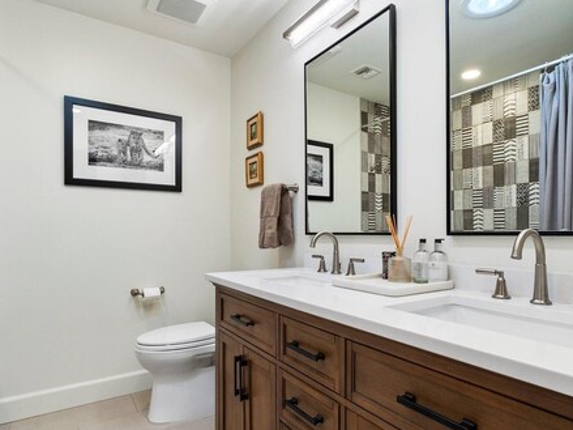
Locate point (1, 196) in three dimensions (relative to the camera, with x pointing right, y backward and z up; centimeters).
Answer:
(-163, -222, 10)

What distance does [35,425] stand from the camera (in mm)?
2086

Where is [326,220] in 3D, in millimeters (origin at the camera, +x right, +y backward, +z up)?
(219, -1896, -31)

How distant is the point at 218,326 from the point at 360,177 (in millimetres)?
943

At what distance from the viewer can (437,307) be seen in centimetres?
106

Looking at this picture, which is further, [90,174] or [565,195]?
[90,174]

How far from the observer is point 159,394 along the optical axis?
6.87 ft

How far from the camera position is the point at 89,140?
245cm

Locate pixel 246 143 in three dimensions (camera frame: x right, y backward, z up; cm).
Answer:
(-29, -271, 52)

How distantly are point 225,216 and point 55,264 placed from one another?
1.15 m

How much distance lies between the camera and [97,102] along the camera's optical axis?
2482 millimetres

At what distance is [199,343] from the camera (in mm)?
2063

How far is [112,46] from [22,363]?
6.80 ft

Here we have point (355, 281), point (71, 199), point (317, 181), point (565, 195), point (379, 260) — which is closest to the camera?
point (565, 195)

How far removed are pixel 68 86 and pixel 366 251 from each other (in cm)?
213

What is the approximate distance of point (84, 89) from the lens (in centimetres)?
246

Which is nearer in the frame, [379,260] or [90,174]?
[379,260]

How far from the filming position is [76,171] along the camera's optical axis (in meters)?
2.41

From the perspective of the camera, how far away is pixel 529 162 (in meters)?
1.07

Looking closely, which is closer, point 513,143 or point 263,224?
point 513,143

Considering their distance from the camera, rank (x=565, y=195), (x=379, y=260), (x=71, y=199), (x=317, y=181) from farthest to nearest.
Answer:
1. (x=71, y=199)
2. (x=317, y=181)
3. (x=379, y=260)
4. (x=565, y=195)

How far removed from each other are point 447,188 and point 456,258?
0.82ft

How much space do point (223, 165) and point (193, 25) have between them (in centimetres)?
96
